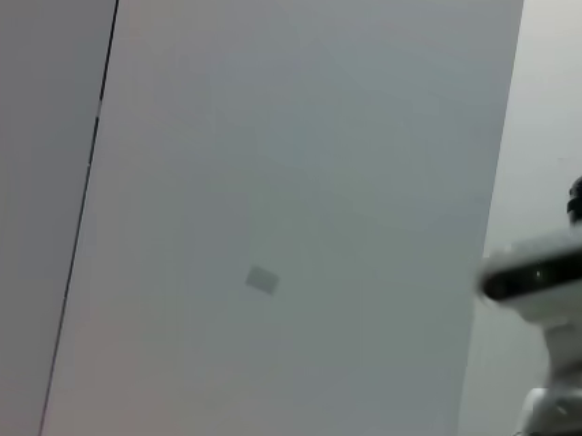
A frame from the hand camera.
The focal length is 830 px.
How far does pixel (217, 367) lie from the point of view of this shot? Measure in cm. 80.2 cm
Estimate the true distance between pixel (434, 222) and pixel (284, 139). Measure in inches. 6.5 in
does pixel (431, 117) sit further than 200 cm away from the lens no
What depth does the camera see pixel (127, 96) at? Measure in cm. 84.2 cm
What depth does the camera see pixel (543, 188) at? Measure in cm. 253.4 cm
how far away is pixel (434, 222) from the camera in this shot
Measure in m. 0.786 m
